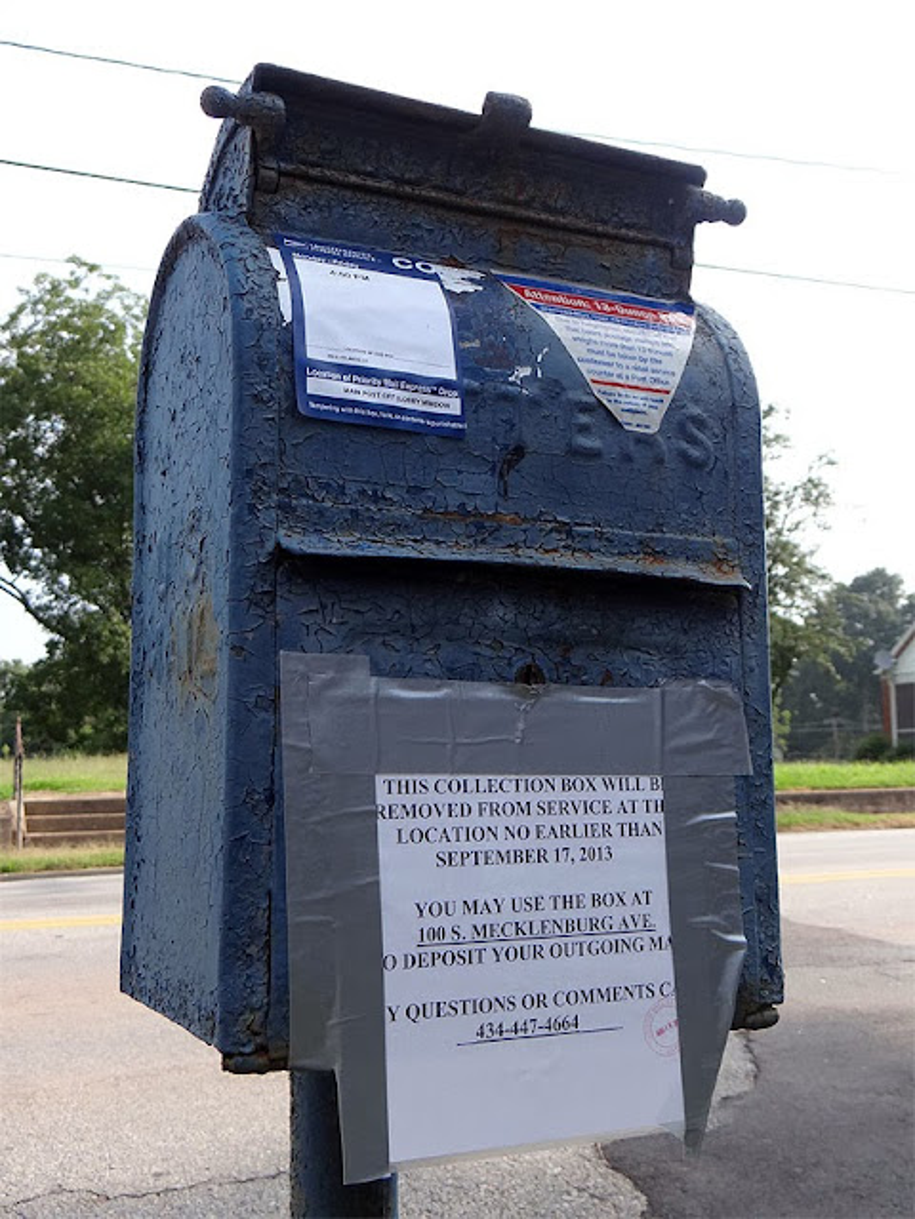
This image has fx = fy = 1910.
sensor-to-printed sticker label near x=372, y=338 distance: 1.27m
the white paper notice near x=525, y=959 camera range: 1.23m
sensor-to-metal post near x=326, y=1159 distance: 1.29m
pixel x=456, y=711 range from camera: 1.24m
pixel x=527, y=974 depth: 1.23m
